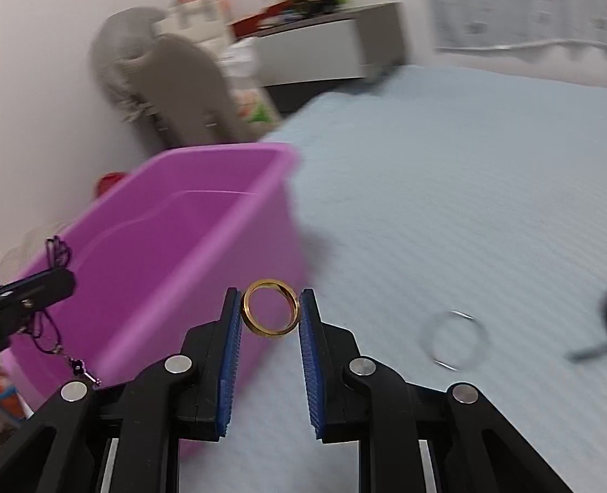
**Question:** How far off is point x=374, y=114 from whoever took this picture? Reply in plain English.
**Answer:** The image puts point x=374, y=114 at a depth of 83.4 cm.

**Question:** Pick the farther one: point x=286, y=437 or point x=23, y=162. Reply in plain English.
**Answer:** Comparing how far point x=286, y=437 and point x=23, y=162 are from the camera, the farther is point x=23, y=162.

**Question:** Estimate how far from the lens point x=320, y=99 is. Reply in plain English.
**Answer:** The z-distance from the camera to point x=320, y=99 is 100.3 cm.

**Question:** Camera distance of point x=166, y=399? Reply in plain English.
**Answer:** Measured from the camera, point x=166, y=399 is 6.4 cm away.

